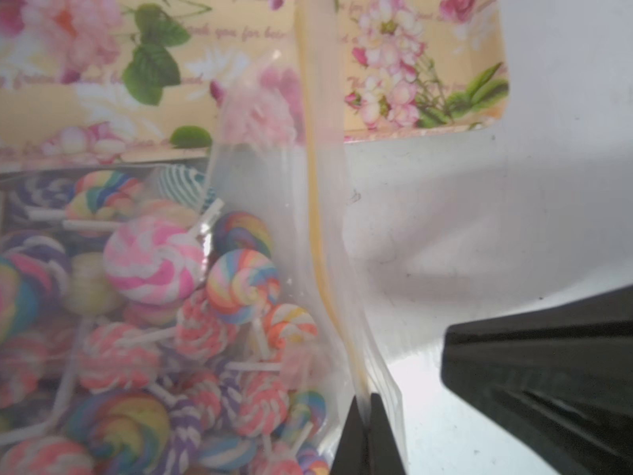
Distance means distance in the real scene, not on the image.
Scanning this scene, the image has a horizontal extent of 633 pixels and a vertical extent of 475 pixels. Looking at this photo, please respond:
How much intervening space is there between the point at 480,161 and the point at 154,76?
17.0cm

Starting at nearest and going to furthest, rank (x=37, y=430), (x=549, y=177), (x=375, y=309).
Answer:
(x=37, y=430) → (x=375, y=309) → (x=549, y=177)

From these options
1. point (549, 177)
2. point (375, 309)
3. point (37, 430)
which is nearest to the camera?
point (37, 430)

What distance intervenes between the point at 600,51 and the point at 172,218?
29.3cm

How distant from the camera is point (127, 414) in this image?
86 millimetres

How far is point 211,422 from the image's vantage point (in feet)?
0.304

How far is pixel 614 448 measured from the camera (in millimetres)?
67

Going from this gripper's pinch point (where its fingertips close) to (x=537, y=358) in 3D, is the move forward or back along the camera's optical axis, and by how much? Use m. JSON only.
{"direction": "back", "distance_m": 0.027}

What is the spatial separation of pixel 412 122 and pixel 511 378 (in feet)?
0.396

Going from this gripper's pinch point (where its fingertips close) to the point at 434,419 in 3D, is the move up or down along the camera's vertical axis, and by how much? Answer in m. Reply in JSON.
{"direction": "down", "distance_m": 0.041}

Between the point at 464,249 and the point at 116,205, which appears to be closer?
the point at 116,205

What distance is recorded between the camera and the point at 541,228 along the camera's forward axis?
0.519 feet

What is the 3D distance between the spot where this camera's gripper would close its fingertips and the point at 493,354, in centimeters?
5.1

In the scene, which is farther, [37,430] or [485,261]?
[485,261]

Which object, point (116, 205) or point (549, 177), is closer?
point (116, 205)

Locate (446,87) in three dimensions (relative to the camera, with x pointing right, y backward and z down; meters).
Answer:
(0.074, -0.145, -0.079)

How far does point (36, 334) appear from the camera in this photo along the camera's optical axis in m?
0.089

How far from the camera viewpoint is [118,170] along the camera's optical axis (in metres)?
0.100

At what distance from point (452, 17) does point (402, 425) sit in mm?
213

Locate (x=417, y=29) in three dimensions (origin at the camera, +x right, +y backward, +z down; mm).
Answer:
(57, -144, -107)

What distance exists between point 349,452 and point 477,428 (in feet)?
0.420

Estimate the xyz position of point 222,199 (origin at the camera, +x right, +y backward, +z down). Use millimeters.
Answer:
(-34, -103, -13)

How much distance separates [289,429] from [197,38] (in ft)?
0.504

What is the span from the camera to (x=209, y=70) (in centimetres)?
11.3

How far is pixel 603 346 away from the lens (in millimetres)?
59

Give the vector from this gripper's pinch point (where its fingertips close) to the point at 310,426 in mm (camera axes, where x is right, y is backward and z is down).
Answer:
(-12, -11, 17)

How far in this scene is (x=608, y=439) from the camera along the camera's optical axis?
0.223ft
